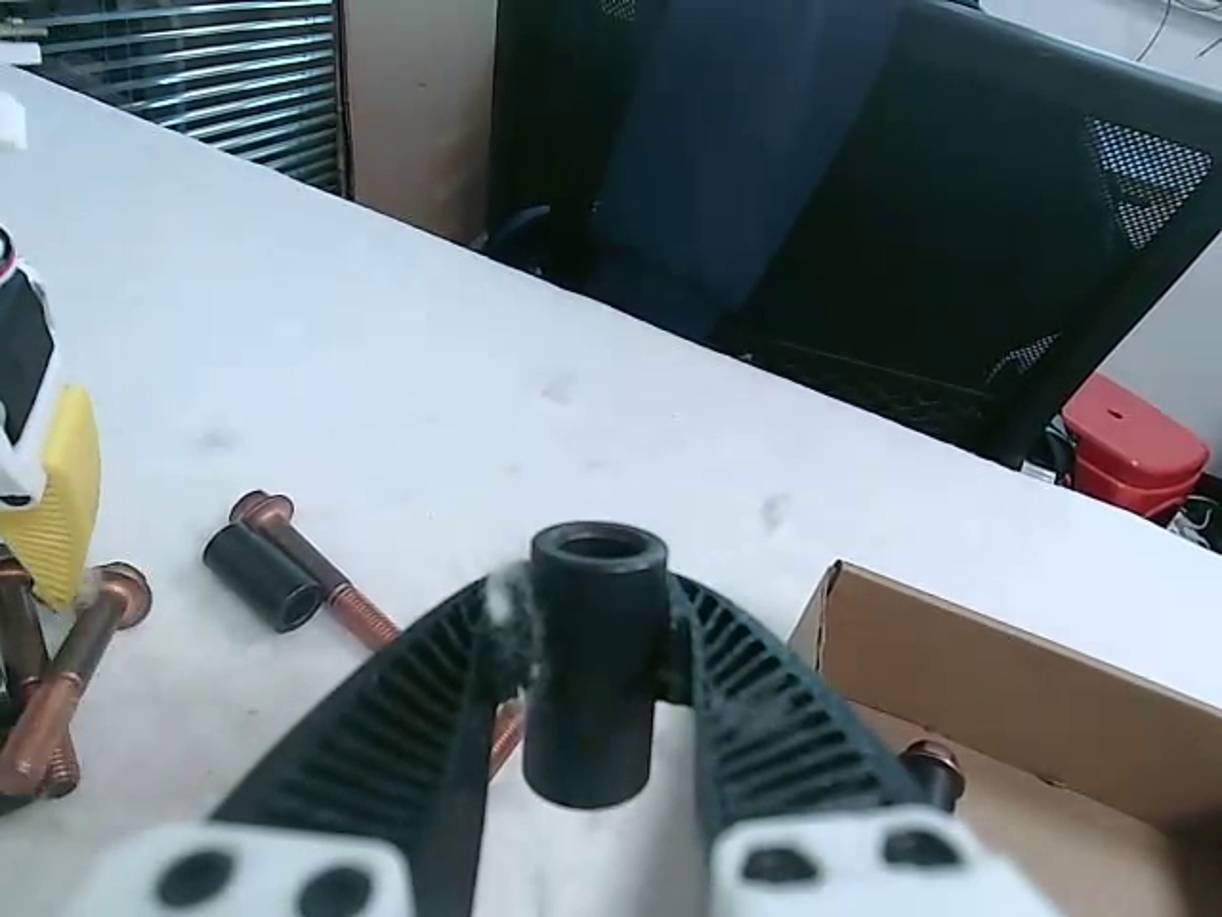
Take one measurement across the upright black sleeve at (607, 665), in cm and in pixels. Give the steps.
True size ≈ 1.9 cm
Opposite edges: (536, 663), (671, 668)
Size in pixels = √((671 − 536)² + (668 − 663)²) = 135 px
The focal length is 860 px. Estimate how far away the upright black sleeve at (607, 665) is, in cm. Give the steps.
Depth = focal length × true size / size in pixels = 860 × 1.9 / 135 = 12.1 cm
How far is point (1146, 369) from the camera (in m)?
2.220
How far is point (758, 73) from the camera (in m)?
0.456
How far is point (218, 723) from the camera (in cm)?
22.5
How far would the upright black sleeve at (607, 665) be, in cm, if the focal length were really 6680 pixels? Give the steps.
Depth = focal length × true size / size in pixels = 6680 × 1.9 / 135 = 94.0 cm
